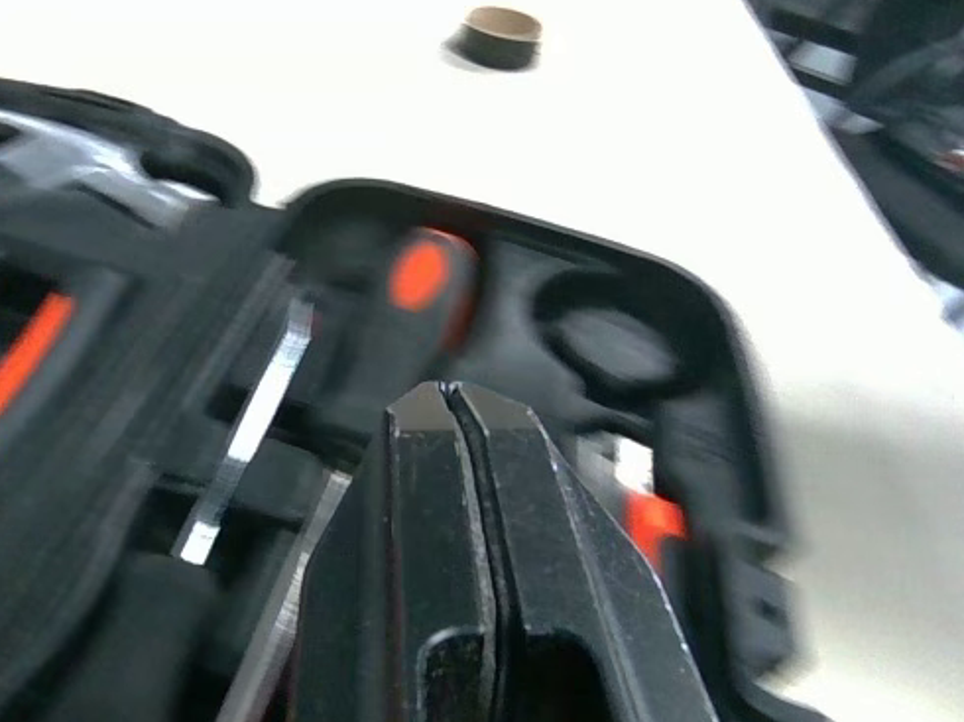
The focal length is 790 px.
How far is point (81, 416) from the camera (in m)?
0.16
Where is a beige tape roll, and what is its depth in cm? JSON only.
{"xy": [494, 36], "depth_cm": 39.4}
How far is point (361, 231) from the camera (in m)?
0.23
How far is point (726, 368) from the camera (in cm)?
20.7
